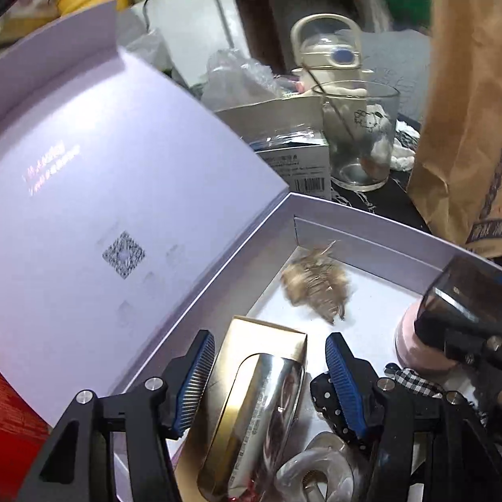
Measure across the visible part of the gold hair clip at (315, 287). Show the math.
Real span ≈ 4.5 cm
Edges: (287, 298), (347, 277)
Span in the image = √((347 - 287)² + (298 - 277)²) = 64 px
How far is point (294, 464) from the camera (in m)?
0.08
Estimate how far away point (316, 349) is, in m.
0.15
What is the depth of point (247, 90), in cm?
21.9
